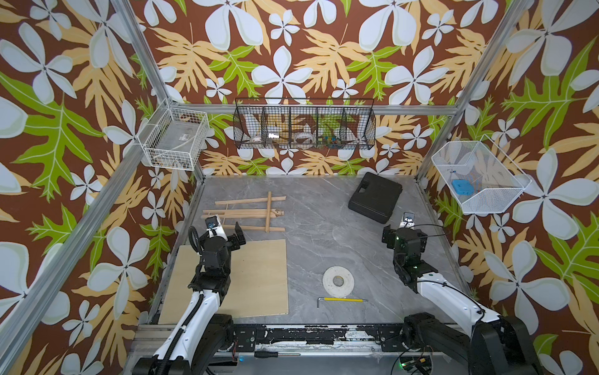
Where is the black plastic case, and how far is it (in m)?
(376, 194), 1.107 m
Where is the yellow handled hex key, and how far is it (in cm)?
(323, 298), 83.8 cm
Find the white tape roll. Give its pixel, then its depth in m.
(334, 291), 0.854 m
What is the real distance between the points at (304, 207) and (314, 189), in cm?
12.6
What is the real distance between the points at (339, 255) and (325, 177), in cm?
47.2
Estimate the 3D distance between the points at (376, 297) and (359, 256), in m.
0.167
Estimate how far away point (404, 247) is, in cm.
66.3
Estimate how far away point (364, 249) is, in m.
0.971
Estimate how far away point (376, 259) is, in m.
0.940
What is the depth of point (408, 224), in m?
0.741
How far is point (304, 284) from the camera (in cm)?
87.6
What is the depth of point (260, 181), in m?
1.215
